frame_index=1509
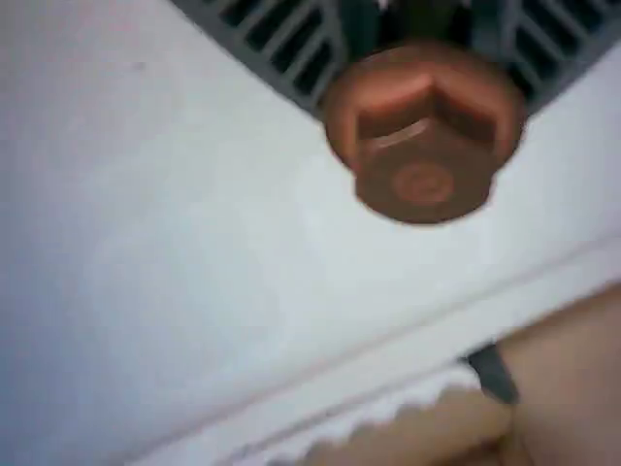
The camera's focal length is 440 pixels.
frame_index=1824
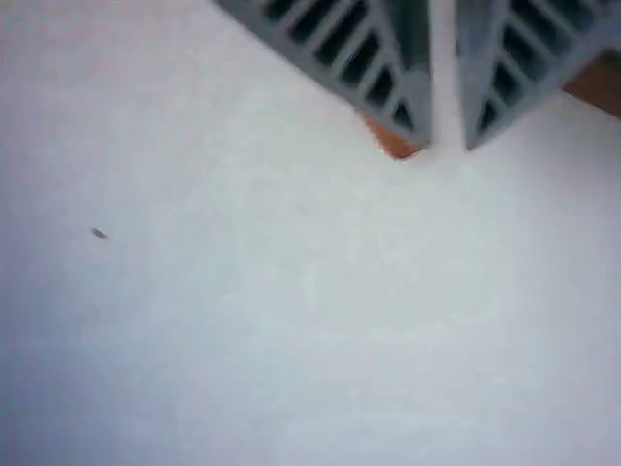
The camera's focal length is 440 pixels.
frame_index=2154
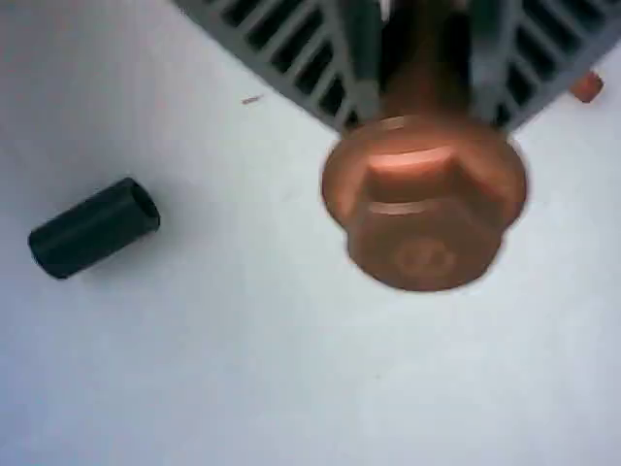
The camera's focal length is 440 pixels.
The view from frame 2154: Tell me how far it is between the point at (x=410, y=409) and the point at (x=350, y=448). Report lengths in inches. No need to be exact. Looks like 2 inches.
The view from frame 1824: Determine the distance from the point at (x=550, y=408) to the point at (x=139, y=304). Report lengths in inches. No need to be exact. It comes to 6 inches.
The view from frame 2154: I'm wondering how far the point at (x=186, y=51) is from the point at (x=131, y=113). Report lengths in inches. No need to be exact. 2 inches or so.
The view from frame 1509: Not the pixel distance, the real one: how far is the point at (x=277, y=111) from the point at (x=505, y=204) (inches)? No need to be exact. Straight line: 6 inches.
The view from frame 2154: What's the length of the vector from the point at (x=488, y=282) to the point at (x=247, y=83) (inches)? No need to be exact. Around 8 inches.
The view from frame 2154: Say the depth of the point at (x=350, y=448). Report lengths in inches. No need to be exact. Maybe 11 inches.
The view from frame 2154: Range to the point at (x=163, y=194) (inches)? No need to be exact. That's 11 inches.
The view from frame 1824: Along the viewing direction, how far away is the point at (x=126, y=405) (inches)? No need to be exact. The camera is 6 inches from the point at (x=126, y=405).
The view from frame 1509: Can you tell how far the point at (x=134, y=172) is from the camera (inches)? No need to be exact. Its depth is about 11 inches.
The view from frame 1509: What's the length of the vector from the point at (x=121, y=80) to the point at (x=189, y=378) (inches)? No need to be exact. Roughly 8 inches in a straight line.
